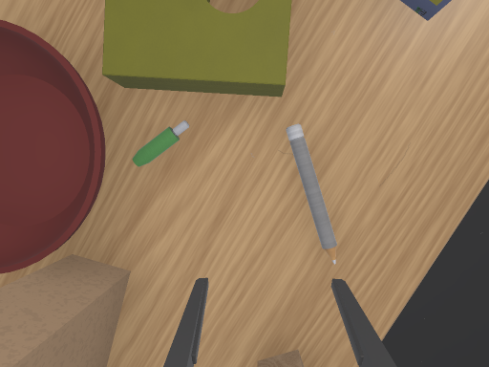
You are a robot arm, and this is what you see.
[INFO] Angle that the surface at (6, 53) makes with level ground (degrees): 48
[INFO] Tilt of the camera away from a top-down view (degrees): 4
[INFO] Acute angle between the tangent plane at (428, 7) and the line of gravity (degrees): 0
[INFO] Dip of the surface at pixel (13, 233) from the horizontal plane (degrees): 41
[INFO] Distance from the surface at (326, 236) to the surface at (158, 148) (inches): 4.8
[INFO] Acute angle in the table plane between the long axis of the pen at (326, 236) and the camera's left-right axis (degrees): 73
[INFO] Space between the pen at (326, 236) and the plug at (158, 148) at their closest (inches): 2.5
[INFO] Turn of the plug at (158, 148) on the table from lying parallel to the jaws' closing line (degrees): 37
